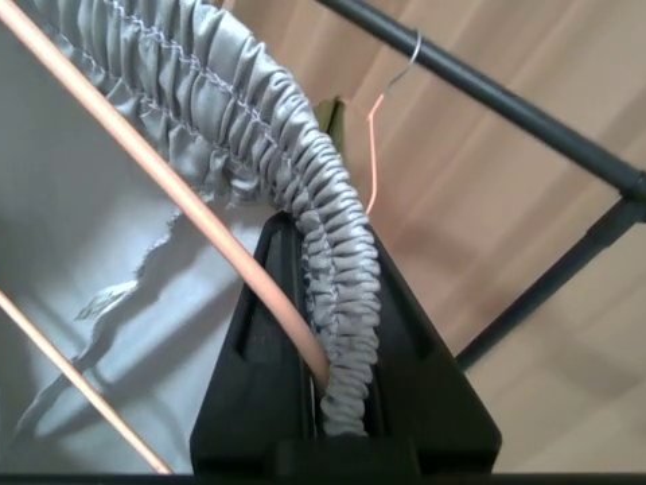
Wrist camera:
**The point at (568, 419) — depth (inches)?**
That's 34.4 in.

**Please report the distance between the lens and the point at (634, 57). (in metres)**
I'd estimate 0.561 m.

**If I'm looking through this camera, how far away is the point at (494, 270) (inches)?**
It's 30.2 in away.

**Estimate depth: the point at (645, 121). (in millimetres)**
Around 594 mm.

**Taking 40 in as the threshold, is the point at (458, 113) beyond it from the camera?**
no

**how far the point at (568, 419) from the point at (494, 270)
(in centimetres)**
I get 36.3 cm.

